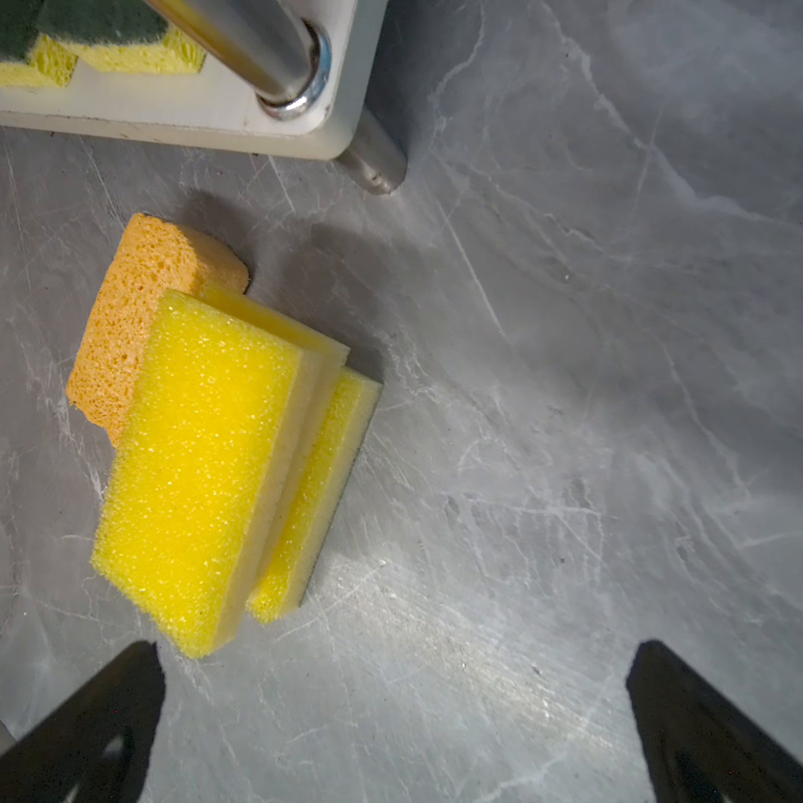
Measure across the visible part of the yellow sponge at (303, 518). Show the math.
Physical span ≈ 11.5 cm
Edge pixels: (264, 622), (358, 374)
Span in the image = √((358 - 264)² + (622 - 374)²) = 265 px
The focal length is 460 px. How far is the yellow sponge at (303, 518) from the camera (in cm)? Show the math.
Distance from the camera = focal length × physical span / span in the image = 460 × 11.5 / 265 = 20.0 cm
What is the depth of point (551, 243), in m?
0.181
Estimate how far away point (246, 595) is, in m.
0.182
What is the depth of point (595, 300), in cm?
17.4
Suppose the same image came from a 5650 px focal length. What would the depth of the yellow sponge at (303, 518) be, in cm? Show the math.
Distance from the camera = focal length × physical span / span in the image = 5650 × 11.5 / 265 = 245.2 cm
